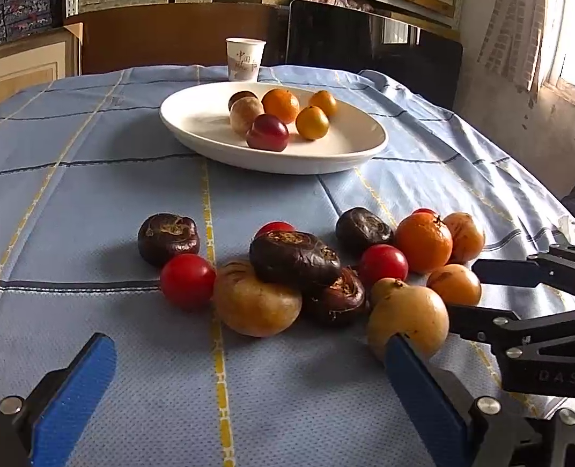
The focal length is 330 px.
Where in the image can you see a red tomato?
[274, 227]

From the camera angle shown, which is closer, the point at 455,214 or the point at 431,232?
the point at 431,232

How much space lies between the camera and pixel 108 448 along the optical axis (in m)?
0.106

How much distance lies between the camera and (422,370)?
0.087 meters

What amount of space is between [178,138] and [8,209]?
175 mm

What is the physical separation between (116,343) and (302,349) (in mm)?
101

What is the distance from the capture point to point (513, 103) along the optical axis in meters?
1.274

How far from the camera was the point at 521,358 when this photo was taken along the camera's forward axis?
110mm

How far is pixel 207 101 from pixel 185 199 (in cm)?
20.5

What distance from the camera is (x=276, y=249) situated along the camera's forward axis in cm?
16.5

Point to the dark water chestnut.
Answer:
(294, 258)

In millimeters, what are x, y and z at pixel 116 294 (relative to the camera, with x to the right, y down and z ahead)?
(-103, 36, 178)

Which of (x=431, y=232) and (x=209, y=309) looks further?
(x=431, y=232)

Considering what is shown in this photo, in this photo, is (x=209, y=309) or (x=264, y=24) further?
(x=264, y=24)

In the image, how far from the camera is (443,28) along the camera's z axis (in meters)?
1.395

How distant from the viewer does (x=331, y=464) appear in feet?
0.387

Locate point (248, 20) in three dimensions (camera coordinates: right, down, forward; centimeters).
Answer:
(-14.0, -90.1, 118.0)

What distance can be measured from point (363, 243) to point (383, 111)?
0.429m

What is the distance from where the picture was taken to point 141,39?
108.4cm
